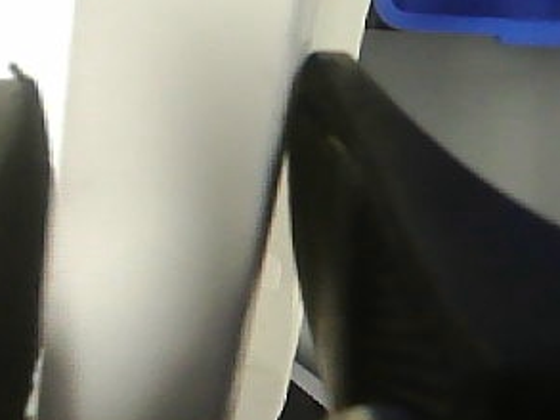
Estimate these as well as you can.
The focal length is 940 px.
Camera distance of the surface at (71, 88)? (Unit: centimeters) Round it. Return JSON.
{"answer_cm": 10}
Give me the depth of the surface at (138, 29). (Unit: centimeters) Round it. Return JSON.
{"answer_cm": 10}
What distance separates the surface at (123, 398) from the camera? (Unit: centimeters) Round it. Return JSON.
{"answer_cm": 11}
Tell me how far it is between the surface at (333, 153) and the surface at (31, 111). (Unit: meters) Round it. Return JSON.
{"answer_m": 0.04}
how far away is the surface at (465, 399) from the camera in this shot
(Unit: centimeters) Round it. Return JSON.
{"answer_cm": 6}
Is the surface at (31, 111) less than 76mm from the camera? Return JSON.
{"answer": false}
